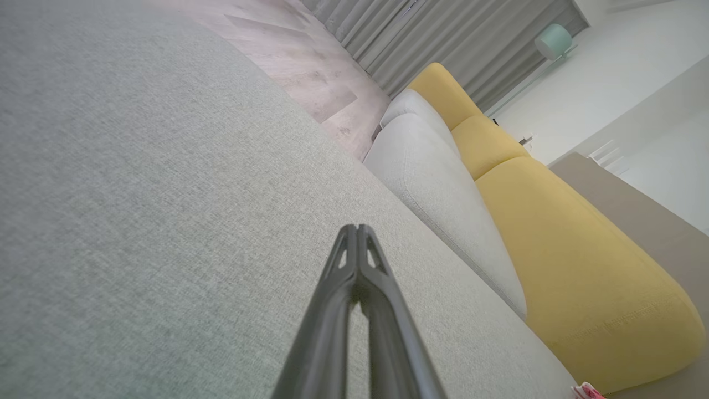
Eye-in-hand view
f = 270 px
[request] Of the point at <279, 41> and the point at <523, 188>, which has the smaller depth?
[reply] The point at <523, 188>.
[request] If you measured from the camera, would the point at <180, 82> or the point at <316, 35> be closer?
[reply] The point at <180, 82>.
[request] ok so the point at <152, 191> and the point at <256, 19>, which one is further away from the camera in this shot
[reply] The point at <256, 19>.
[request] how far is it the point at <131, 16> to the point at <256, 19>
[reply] 1.73 meters.
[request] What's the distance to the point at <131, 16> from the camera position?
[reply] 0.24 meters.
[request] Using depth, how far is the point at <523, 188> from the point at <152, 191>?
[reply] 1.43 meters.
